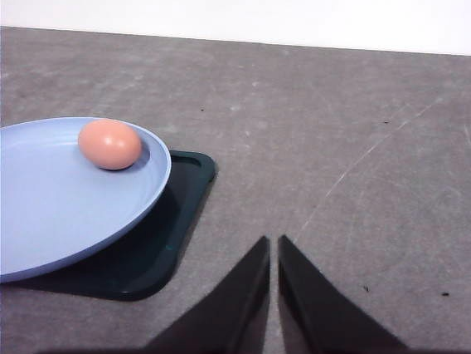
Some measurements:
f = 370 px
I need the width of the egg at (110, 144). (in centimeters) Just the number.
5.4
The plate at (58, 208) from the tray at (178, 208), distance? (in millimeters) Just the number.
93
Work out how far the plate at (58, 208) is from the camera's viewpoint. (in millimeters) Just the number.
297
